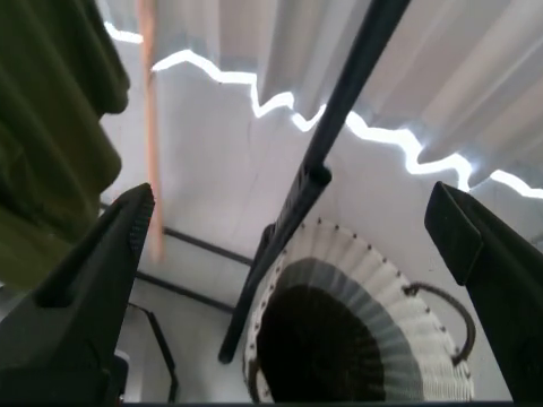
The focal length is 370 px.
Check whether the distance from the camera to pixel 58,60 exceeds 250 millimetres.
(a) No (b) Yes
Answer: b
Is pixel 308,345 located more distant from the camera compared to pixel 204,202?
(a) No (b) Yes
Answer: a
Of pixel 300,109 and pixel 224,293, is the latter farther from the camera?
(a) Yes (b) No
Answer: b
which one closer to camera, pixel 189,51 or pixel 9,92?
(a) pixel 189,51 (b) pixel 9,92
Answer: b
